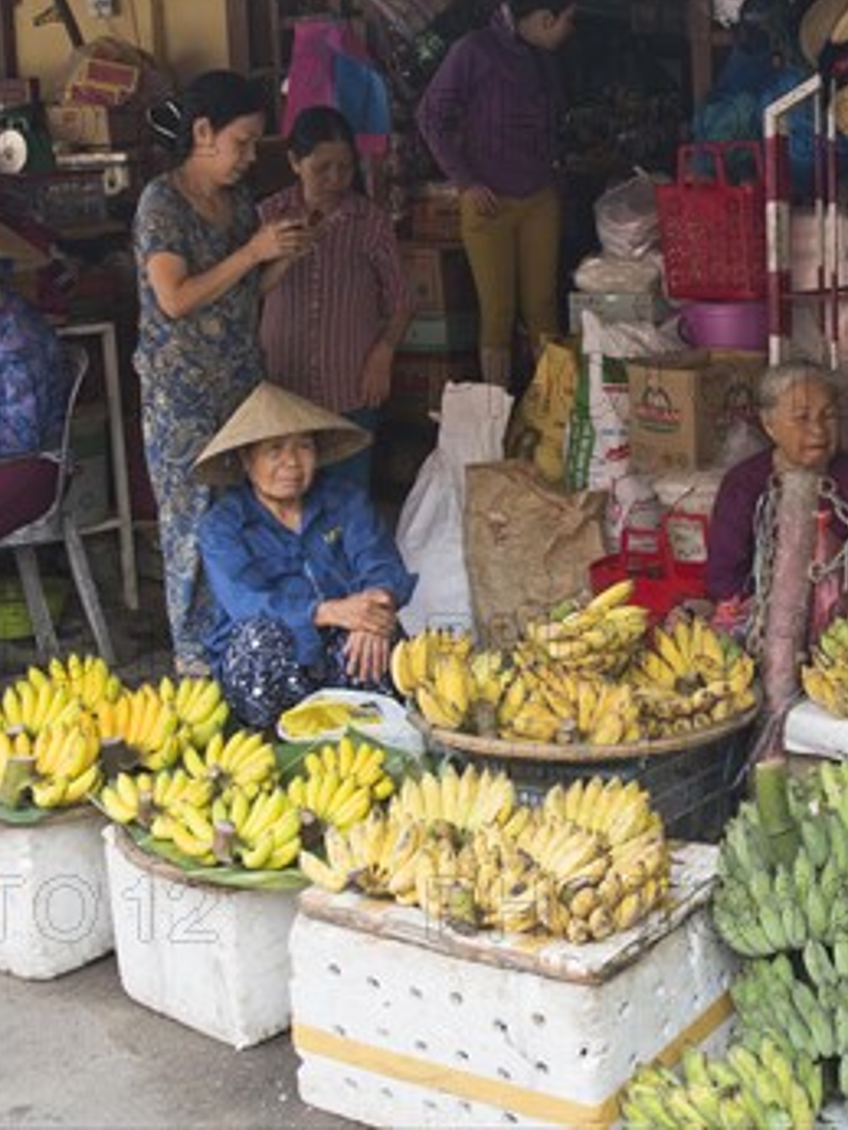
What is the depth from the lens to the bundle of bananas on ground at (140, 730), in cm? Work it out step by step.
Opposite edges: (143, 684), (161, 769)
True span across the line of sight ≈ 21.7 cm
Span in the image = √((161 - 143)² + (769 - 684)²) = 87 px
Focal length ≈ 2230 px
Distance from the camera = focal length × true span / span in the image = 2230 × 21.7 / 87 = 556.2 cm
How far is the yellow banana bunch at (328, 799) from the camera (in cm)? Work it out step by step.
Opposite edges: (284, 794), (383, 791)
True span across the line of sight ≈ 22.7 cm
Span in the image = √((383 - 284)² + (794 - 791)²) = 99 px
Distance from the camera = focal length × true span / span in the image = 2230 × 22.7 / 99 = 511.3 cm
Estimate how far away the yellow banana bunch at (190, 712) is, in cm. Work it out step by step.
Opposite edges: (167, 677), (200, 747)
True span across the line of sight ≈ 19.7 cm
Span in the image = √((200 - 167)² + (747 - 677)²) = 77 px
Distance from the camera = focal length × true span / span in the image = 2230 × 19.7 / 77 = 570.5 cm
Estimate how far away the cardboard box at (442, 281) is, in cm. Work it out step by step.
Opposite edges: (405, 275), (472, 276)
True span across the line of sight ≈ 25.2 cm
Span in the image = √((472 - 405)² + (276 - 275)²) = 67 px
Distance from the camera = focal length × true span / span in the image = 2230 × 25.2 / 67 = 838.7 cm
